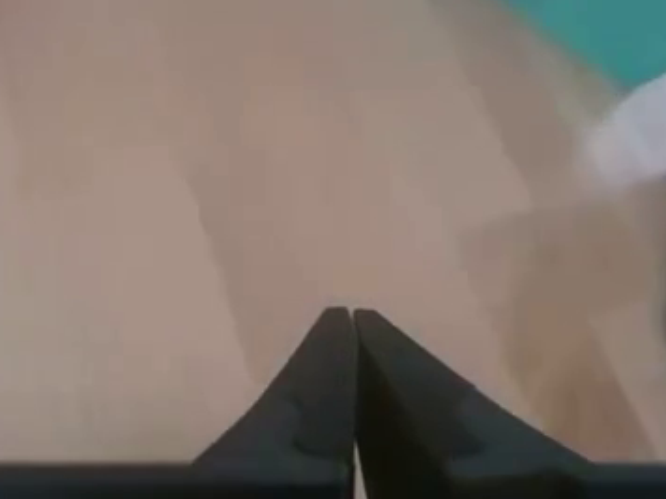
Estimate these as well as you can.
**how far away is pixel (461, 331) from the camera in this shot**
The depth is 8.6 in.

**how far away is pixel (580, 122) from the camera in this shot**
The depth is 11.6 in.

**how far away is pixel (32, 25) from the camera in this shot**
The depth is 7.7 in.

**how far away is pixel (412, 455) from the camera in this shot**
The depth is 2.8 in.

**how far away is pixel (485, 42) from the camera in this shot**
The depth is 11.4 in.

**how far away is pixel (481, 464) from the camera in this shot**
The depth is 2.3 in.

